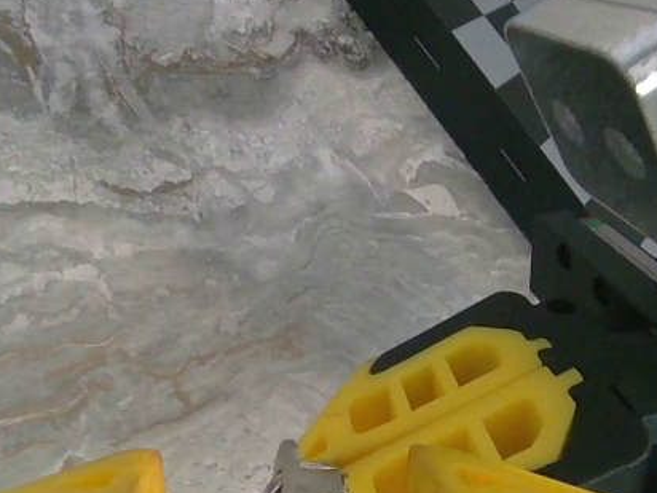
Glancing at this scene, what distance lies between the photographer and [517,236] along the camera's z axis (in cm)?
37.5

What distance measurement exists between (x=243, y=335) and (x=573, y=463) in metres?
0.16

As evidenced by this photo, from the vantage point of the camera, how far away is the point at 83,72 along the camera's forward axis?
255 millimetres

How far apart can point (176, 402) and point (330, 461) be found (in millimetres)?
109

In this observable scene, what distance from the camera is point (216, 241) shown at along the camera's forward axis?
258 mm

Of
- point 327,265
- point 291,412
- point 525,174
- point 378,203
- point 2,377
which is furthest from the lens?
point 525,174

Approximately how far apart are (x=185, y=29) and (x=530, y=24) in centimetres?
22.0

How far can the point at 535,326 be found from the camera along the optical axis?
0.14 meters

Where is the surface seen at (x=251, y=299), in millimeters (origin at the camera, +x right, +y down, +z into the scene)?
(-32, 22, 257)

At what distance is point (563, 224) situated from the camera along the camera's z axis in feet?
0.53

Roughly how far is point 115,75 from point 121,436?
0.15 metres

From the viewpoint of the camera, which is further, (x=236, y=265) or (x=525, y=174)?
(x=525, y=174)

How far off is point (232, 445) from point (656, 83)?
185 mm

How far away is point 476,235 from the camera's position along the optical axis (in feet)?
1.17

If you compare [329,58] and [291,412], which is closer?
[291,412]

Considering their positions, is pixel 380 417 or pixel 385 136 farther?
pixel 385 136

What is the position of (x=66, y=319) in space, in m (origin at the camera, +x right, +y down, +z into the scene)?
(-0.091, 0.026, 0.211)

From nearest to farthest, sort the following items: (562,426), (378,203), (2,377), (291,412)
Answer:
(562,426), (2,377), (291,412), (378,203)

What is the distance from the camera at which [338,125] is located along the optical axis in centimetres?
32.8

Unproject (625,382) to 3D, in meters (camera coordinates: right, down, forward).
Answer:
(0.052, 0.024, 0.115)

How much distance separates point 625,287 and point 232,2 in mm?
256

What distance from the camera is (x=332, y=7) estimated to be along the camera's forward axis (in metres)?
0.37

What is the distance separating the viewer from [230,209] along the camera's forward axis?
269 mm
